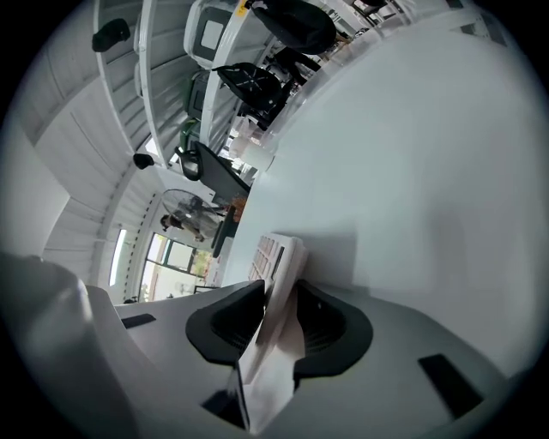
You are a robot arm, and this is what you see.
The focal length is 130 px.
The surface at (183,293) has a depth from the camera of 311.6 cm.
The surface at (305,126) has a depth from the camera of 26.0 cm.
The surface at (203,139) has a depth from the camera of 64.9 cm.
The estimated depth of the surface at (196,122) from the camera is 72.0 cm.
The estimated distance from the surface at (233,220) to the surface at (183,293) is 436.1 cm.
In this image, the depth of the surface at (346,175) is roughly 11.7 cm.
